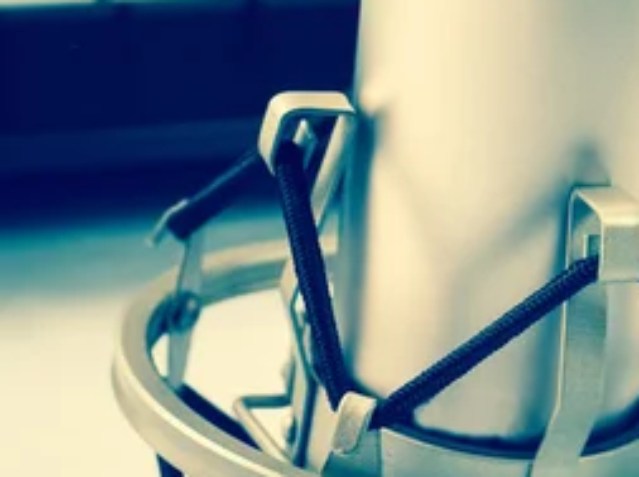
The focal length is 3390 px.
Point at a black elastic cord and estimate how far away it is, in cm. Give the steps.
Location: (311, 271)
Edges: (286, 142), (337, 407)
Span in pixels = √((337 - 286)² + (407 - 142)²) = 270 px
Actual span ≈ 3.3 cm
Depth = focal length × actual span / span in pixels = 3390 × 3.3 / 270 = 41.4 cm
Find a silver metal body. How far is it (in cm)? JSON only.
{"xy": [526, 71], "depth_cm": 40.7}
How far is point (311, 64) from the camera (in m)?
0.581
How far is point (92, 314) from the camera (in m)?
0.531
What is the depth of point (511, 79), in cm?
40.8
